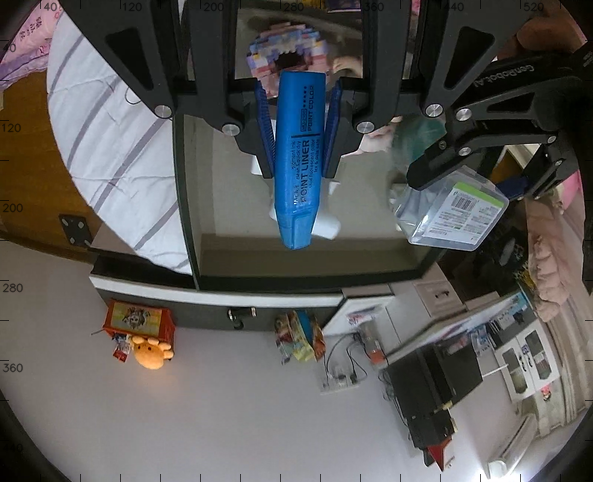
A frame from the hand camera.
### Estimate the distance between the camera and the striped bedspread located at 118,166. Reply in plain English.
The distance between the lens and the striped bedspread located at 118,166 is 0.154 metres.

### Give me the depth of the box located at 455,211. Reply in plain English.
Relative to the camera, the box located at 455,211 sits at a depth of 0.125 metres.

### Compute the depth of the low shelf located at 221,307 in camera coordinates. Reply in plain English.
From where the picture was taken, the low shelf located at 221,307 is about 0.912 metres away.

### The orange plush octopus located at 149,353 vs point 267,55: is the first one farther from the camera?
Yes

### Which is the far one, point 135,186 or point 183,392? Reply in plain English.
Comparing point 135,186 with point 183,392, the object at greater depth is point 183,392.

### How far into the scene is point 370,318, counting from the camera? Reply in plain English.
Point 370,318 lies at roughly 1.186 metres from the camera.

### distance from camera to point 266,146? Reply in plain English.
The distance from the camera to point 266,146 is 0.090 metres.

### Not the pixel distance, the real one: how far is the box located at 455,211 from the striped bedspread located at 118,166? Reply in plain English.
The distance separating the box located at 455,211 and the striped bedspread located at 118,166 is roughly 0.274 metres.

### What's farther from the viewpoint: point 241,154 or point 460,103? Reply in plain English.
Seen from the camera, of point 241,154 and point 460,103 the further one is point 241,154.

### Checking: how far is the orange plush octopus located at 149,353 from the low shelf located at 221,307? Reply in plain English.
A straight line from the orange plush octopus located at 149,353 to the low shelf located at 221,307 would be 0.402 metres long.

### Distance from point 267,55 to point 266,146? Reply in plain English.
The real-world distance between point 266,146 and point 267,55 is approximately 0.076 metres.

